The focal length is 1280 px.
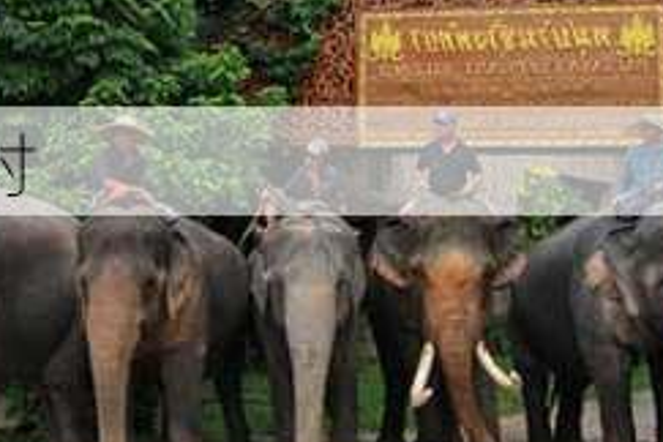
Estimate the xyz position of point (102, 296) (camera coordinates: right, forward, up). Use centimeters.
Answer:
(-130, 748, -42)

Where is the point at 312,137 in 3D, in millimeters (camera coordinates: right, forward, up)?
(-183, 12612, 819)

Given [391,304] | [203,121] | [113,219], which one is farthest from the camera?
[203,121]

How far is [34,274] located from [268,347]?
1.66 m

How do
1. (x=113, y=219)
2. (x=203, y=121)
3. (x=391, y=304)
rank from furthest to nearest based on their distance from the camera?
1. (x=203, y=121)
2. (x=391, y=304)
3. (x=113, y=219)

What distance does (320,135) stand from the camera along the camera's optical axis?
41.6ft

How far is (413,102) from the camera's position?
12591mm

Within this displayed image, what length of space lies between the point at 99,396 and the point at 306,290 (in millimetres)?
1302

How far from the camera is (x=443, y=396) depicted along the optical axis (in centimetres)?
877

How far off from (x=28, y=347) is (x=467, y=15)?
5.78m

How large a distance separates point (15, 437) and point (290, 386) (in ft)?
9.31

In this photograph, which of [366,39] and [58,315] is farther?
[366,39]

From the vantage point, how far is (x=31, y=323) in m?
8.69

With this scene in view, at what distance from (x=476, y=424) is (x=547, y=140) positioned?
4992 millimetres

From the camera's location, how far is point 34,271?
881 cm

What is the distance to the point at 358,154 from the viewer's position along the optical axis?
507 inches

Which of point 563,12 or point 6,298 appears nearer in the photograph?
point 6,298

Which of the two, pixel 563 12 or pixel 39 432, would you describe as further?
pixel 563 12

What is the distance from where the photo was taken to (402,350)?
9.62 meters

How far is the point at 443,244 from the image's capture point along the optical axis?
8.00 m

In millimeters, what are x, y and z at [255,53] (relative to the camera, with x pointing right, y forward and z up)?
(-753, 12746, 1667)

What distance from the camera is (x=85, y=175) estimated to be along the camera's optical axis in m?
10.0

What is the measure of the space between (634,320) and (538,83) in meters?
4.85
